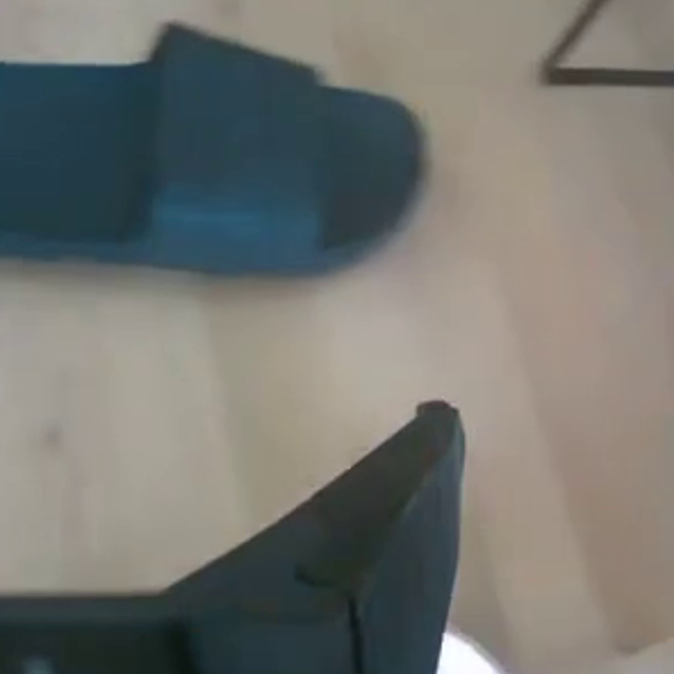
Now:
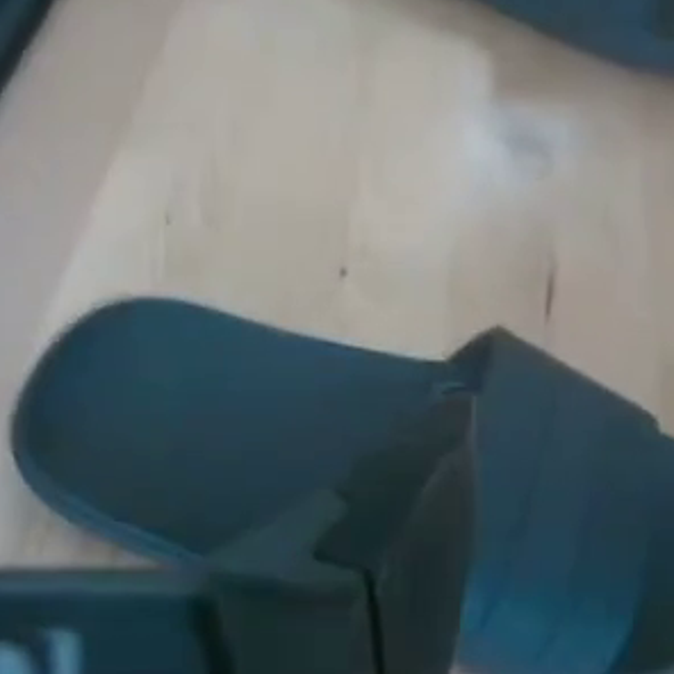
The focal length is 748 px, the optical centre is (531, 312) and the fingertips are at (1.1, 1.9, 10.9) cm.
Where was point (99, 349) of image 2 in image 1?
out of view
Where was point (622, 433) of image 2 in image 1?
[291, 89]
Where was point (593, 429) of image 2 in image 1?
[266, 90]
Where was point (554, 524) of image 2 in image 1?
[246, 156]
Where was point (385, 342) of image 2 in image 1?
[83, 55]
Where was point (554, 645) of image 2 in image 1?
[265, 235]
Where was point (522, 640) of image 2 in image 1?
[244, 240]
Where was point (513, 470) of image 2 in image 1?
[206, 124]
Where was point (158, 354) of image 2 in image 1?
out of view
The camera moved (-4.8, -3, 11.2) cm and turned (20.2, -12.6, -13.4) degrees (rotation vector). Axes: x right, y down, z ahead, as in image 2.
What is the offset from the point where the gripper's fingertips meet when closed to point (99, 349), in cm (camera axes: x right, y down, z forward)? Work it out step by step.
Same point in image 1: out of view, so can't triangulate
Depth by eye ≈ 21.9 cm
Right of the camera ≈ -12.8 cm
Down from the camera ≈ 1.1 cm
Offset = (right, down, depth) - fingertips = (-12.8, 1.1, 21.9) - (1.1, 1.9, 10.9) = (-13.9, -0.8, 11.0) cm
Would the fingertips close on that exact spot? no
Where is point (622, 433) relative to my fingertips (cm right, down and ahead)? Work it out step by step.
Same point in image 1: (291, 89)
Lens distortion: small
Corrected for the turn = (291, 89) rotated by (-20.2, 12.6, 13.4) degrees = (493, 334)
Disparity in x = 493 - 622 = -129 px
Pixels from centre = 493 - 531 = -38 px
Depth = (focal length × move right - pixels from centre × move ahead) / disparity = (748 × (-4.8) - (-38) × 11.2) / (-129) = (-3590.4 - (-425.6)) / (-129) = -3164.8 / (-129) = 24.5 cm
Right of the camera = (x - centre x) × depth / focal length = (622 - 531) × 24.5 / 748 = 3.0 cm
Down from the camera = (y - centre y) × depth / focal length = (433 - 312) × 24.5 / 748 = 4.0 cm
Offset = (right, down, depth) - fingertips = (3.0, 4.0, 24.5) - (1.1, 1.9, 10.9) = (1.9, 2.1, 13.6) cm
Would the fingertips close on that exact spot? no
